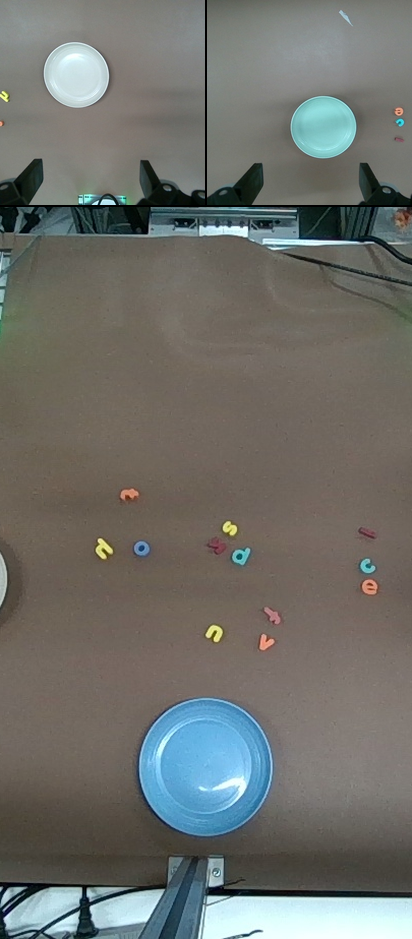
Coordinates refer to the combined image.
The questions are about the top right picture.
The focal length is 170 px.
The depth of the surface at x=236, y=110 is 53 centimeters.
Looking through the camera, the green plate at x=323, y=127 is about 52 centimeters away.
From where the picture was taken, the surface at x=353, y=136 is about 49 centimeters away.
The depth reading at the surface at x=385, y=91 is 49 centimeters.
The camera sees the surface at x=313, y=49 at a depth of 48 centimeters.
